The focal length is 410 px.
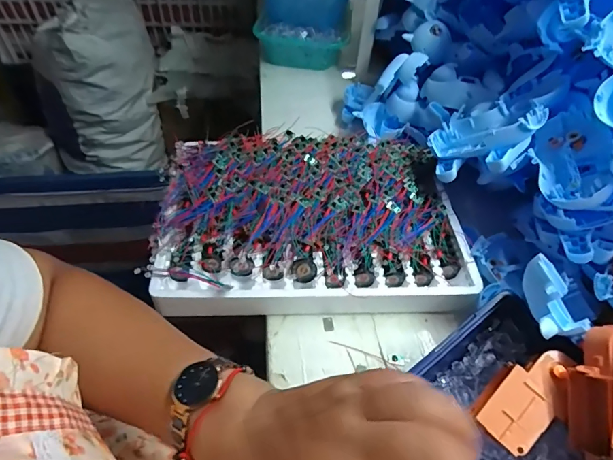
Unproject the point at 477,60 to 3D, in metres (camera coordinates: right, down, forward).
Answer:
(0.239, -0.237, 0.569)

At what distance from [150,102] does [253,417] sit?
1.044 meters

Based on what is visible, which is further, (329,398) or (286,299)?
(286,299)

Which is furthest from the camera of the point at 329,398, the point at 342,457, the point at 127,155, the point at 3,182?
the point at 127,155

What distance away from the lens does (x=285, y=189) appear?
481 millimetres

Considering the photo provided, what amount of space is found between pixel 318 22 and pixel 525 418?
0.703 metres

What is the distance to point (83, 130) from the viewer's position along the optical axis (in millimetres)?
1051

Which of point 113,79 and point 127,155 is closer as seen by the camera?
point 113,79

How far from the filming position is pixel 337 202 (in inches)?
18.56

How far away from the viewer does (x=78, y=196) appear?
38.72 inches

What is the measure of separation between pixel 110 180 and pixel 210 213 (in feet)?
2.074

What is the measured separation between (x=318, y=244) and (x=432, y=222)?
0.455ft

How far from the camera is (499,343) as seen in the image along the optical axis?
383 mm

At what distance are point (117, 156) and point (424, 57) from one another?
897 millimetres

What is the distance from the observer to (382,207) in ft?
1.552

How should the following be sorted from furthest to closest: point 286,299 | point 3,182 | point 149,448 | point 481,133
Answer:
1. point 3,182
2. point 481,133
3. point 286,299
4. point 149,448

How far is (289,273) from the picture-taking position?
17.06 inches

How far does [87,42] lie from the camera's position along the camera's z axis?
893mm

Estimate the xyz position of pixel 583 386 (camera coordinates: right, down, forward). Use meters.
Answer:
(0.213, 0.121, 0.313)

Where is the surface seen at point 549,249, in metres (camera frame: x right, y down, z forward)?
(0.260, 0.021, 0.434)

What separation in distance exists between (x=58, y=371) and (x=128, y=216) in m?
0.898

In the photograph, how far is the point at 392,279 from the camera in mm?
449

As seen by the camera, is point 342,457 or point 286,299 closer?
point 342,457
